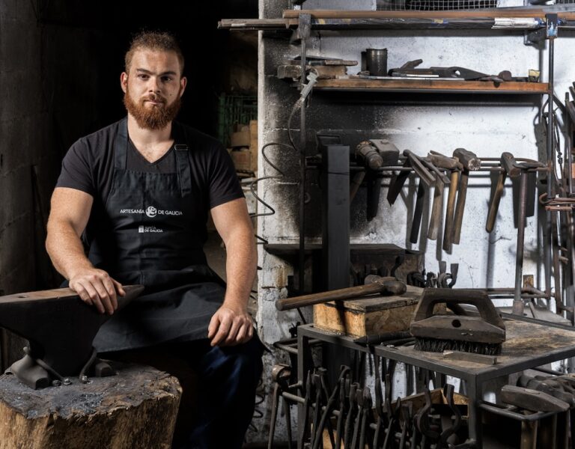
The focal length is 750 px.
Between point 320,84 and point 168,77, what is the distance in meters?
1.00

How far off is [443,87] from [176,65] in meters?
1.49

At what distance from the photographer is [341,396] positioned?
258cm

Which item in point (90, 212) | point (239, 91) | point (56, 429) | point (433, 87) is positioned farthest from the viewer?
point (239, 91)

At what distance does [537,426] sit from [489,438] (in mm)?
307

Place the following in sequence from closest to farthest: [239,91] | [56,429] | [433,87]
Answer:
[56,429] < [433,87] < [239,91]

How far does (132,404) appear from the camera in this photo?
2191mm

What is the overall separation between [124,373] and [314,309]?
0.76 m

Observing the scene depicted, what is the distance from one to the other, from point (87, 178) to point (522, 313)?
2417 mm

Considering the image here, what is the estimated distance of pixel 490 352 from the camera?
2365 mm

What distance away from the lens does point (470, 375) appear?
2.19 meters

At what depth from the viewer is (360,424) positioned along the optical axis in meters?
2.55

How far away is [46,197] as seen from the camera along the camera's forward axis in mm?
6887

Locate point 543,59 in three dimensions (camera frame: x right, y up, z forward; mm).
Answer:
(1409, 910, 4152)

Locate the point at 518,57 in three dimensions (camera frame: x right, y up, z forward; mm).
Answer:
(1268, 919, 4137)

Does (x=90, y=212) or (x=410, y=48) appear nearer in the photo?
(x=90, y=212)

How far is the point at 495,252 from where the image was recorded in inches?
168

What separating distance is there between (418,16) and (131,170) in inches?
69.9

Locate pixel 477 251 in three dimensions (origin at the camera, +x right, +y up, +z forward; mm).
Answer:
(1071, -154, 4250)

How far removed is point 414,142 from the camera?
13.6 ft

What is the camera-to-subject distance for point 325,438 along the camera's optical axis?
2977 mm

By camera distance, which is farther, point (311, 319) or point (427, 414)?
point (311, 319)

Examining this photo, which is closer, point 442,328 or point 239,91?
point 442,328
